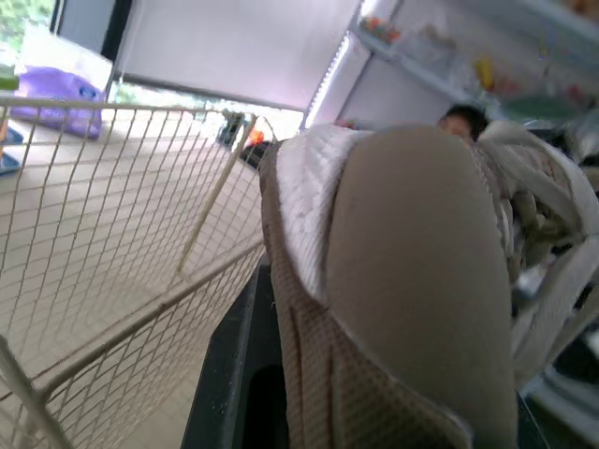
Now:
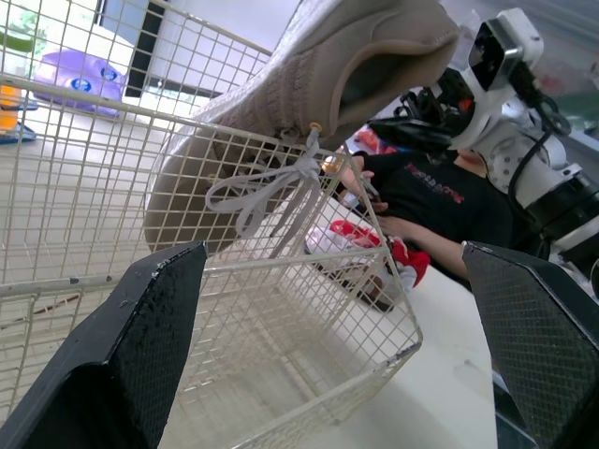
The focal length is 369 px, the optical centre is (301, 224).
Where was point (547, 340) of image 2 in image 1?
on the gripper
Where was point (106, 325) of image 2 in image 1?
on the gripper
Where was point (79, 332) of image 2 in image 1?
on the gripper
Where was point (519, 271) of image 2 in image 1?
on the gripper
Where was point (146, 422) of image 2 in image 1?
on the gripper
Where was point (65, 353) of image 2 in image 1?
on the gripper
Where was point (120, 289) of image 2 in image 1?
on the gripper
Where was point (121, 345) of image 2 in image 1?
on the gripper
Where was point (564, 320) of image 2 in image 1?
on the gripper
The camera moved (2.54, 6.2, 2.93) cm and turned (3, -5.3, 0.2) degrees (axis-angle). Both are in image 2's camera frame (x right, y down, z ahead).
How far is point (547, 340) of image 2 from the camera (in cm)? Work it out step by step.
Match in image 1: it moves with the camera, so can't triangulate
Depth by eye: about 6.7 cm
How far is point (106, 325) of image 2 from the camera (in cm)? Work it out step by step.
Match in image 1: it moves with the camera, so can't triangulate
Depth by eye: about 6.1 cm
